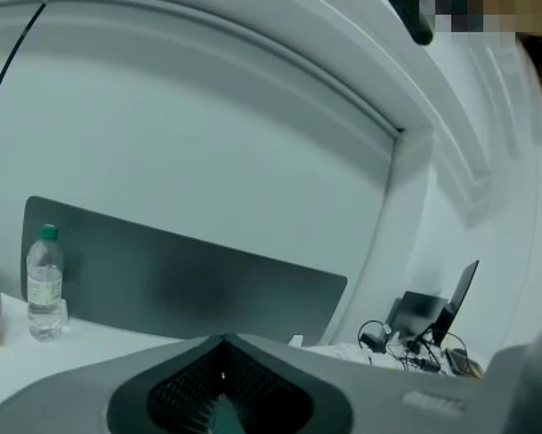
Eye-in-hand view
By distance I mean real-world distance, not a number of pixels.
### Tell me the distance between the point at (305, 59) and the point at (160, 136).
Around 65.3 centimetres.

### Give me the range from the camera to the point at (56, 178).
Around 41.4 centimetres.

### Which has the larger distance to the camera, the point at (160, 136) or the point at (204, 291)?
The point at (160, 136).

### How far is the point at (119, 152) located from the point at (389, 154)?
Around 123.2 centimetres.

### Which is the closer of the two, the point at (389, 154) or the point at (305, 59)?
The point at (305, 59).

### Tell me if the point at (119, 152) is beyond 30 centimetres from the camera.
Yes.

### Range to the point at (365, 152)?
Around 95.6 centimetres.

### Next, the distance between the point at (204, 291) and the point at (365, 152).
Around 94.4 centimetres.

